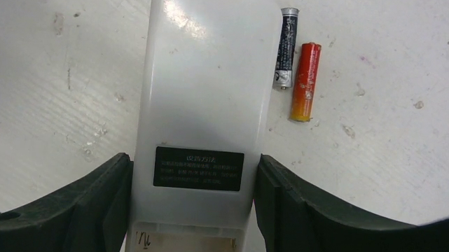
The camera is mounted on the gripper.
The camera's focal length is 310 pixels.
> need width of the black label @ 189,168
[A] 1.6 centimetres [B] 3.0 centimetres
[A]
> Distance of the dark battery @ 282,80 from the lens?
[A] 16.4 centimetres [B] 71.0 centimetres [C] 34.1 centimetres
[A]
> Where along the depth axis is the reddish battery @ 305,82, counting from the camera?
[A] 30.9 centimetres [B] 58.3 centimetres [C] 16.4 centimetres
[C]
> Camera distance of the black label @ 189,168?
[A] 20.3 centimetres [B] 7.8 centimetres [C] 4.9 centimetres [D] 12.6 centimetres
[D]
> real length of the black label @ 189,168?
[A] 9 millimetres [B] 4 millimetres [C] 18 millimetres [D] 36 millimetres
[D]
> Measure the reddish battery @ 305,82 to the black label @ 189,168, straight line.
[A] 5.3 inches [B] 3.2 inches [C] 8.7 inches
[B]
